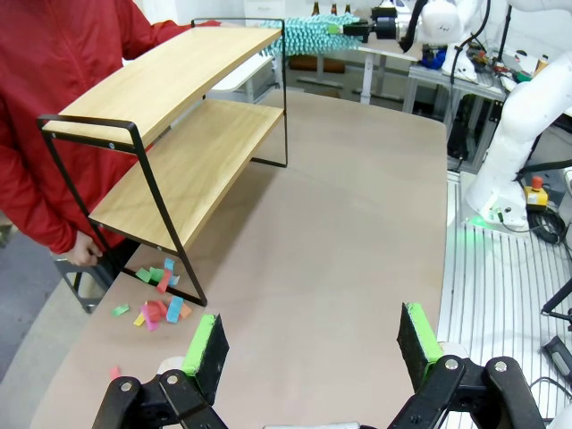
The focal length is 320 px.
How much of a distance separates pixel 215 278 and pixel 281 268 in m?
0.124

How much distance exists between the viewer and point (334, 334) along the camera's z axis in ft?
1.663

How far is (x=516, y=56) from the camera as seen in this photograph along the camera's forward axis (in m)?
1.927

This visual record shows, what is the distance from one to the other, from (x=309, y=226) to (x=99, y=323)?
459 mm

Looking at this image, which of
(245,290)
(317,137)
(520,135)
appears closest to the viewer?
(245,290)

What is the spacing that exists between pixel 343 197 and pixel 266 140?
0.956 feet

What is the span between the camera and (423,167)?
0.788m

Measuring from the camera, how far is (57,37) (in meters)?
0.425

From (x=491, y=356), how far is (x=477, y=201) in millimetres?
457

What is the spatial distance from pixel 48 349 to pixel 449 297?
1.759 m

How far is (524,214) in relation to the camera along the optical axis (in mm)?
813

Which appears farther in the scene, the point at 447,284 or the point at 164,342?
the point at 447,284

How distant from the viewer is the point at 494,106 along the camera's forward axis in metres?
1.621

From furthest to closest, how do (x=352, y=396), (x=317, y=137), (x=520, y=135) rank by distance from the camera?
(x=317, y=137)
(x=520, y=135)
(x=352, y=396)

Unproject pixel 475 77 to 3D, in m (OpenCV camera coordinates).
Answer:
(1.084, -0.840, 1.558)

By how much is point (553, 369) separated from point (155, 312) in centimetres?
89.6

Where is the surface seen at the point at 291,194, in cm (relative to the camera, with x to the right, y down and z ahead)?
(0.2, -5.8, 72.3)

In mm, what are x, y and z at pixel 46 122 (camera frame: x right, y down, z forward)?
(-331, -132, 335)

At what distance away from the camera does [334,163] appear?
79.9 cm

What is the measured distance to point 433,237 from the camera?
25.15 inches

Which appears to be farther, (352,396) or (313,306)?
(313,306)

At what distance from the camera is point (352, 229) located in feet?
2.149

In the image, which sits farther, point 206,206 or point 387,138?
point 387,138
